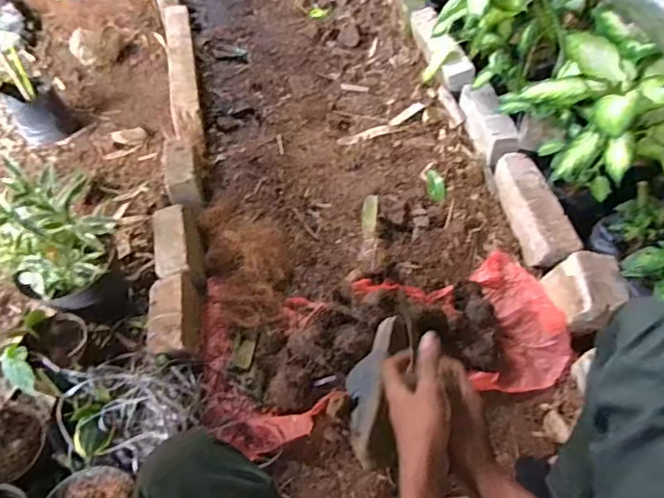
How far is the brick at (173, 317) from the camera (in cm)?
109.3
